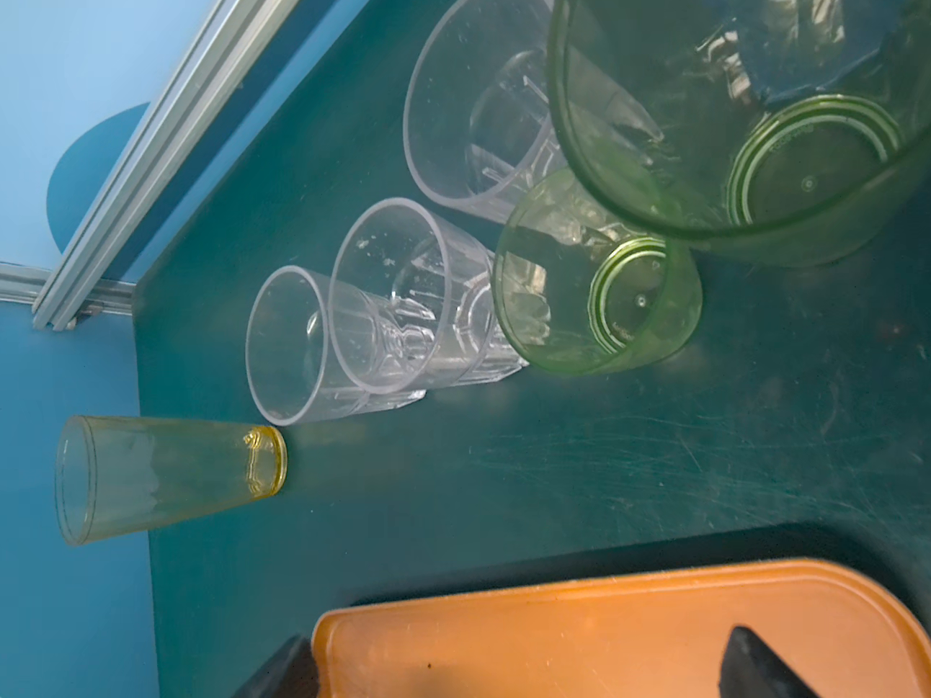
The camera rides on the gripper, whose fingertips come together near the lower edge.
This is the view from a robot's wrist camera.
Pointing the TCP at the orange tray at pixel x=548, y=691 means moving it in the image down.
